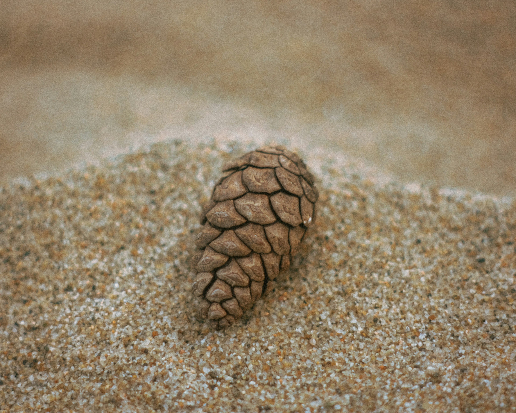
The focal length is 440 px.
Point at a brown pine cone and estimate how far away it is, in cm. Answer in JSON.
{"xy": [251, 231], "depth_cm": 9.4}
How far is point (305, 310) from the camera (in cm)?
10.3
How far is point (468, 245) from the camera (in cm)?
11.6
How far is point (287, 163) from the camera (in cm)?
10.1
